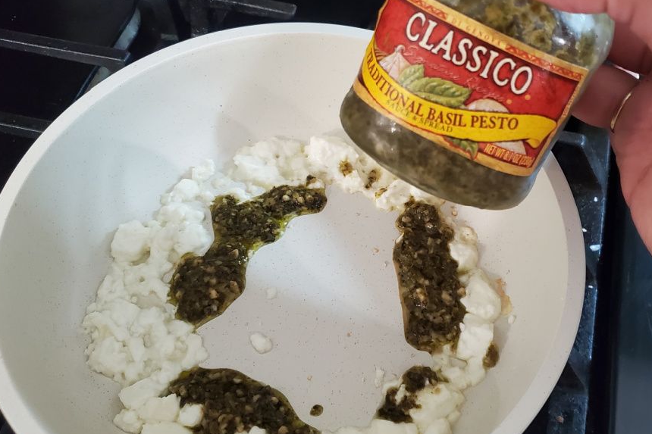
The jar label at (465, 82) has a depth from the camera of ten inches.
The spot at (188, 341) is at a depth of thirteen inches.
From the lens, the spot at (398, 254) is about fourteen inches away.
